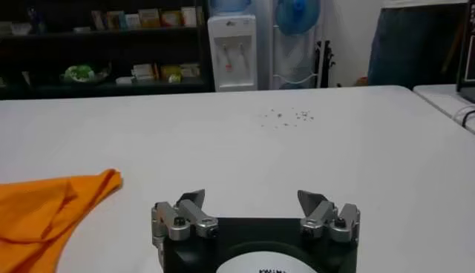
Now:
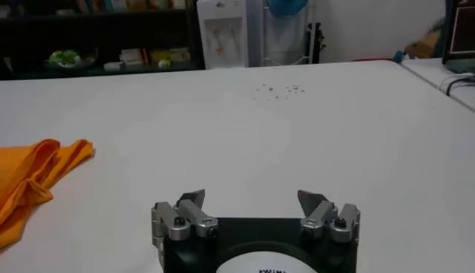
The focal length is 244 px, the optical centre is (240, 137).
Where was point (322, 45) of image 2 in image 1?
[331, 62]
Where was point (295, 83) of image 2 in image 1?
[303, 109]
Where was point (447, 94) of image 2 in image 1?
[463, 125]
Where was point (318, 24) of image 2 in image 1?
[328, 42]
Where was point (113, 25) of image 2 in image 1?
[126, 41]
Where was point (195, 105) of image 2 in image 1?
[203, 131]
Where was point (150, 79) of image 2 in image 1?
[160, 100]
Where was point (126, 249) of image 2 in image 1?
out of view
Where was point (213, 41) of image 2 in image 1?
[223, 58]
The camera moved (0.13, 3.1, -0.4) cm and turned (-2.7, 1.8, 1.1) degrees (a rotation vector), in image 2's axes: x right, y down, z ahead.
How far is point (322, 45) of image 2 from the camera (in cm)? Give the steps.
Match in image 1: (331, 62)
Lens distortion: small
Without the rotation = (331, 62) rotated by (2.7, -1.8, -1.1) degrees = (322, 48)
Parallax in y = 48 - 45 = 3 px, too small to triangulate
Depth by eye ≈ 184.6 cm
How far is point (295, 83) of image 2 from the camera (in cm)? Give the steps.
Match in image 1: (303, 109)
Lens distortion: small
Without the rotation = (303, 109) rotated by (2.7, -1.8, -1.1) degrees = (295, 96)
Parallax in y = 96 - 83 = 13 px
Pixels from centre = 96 - 137 = -41 px
Depth = (focal length × move down - pixels from centre × move ahead) / parallax = (244 × 3.1 - (-41) × (-0.4)) / 13 = (756.4 - 16.4) / 13 = 740 / 13 = 56.9 cm
